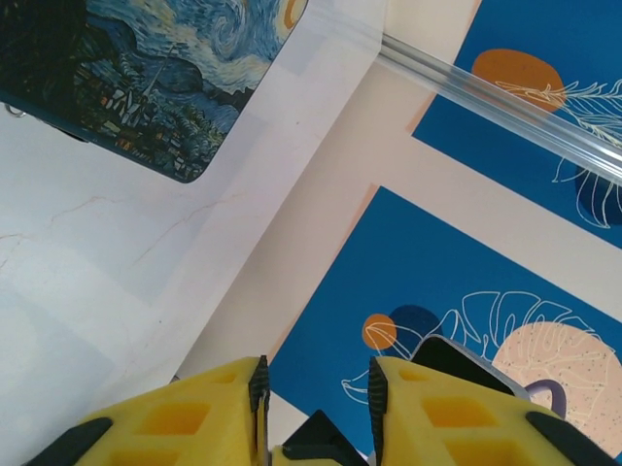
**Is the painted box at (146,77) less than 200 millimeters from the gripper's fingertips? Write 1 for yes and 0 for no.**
1

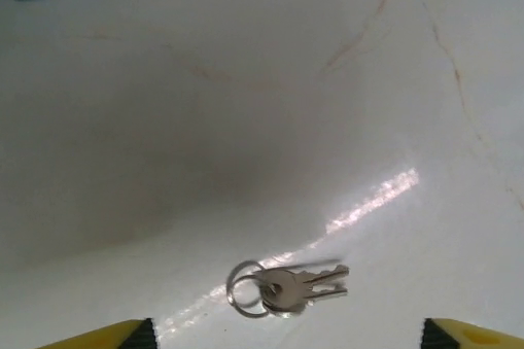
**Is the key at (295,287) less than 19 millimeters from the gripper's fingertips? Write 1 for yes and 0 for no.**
0

